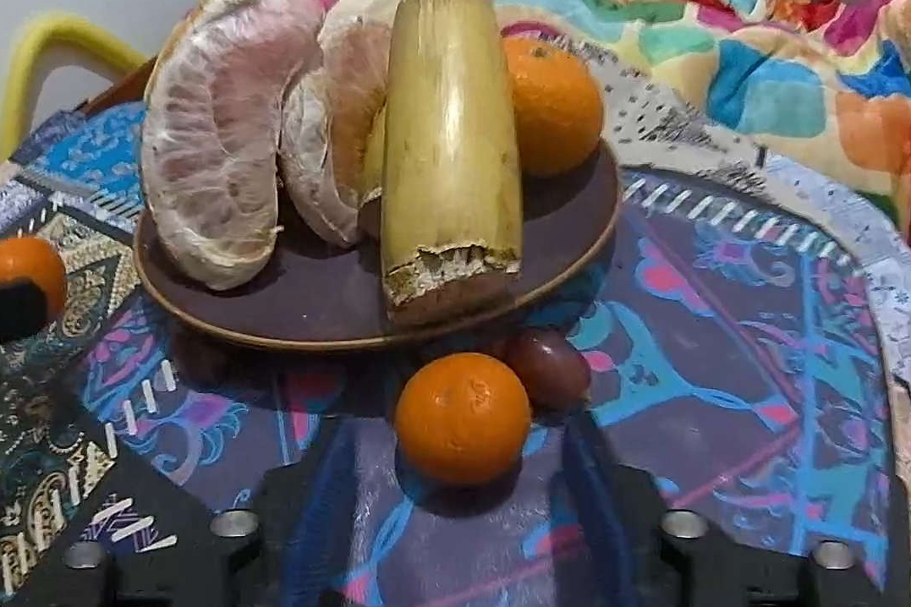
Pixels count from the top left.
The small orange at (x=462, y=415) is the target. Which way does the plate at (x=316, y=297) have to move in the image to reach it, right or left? right
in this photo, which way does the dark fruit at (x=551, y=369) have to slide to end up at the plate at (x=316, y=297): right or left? left
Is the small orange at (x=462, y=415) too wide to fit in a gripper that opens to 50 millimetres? nope
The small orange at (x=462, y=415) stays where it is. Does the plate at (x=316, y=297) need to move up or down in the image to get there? down
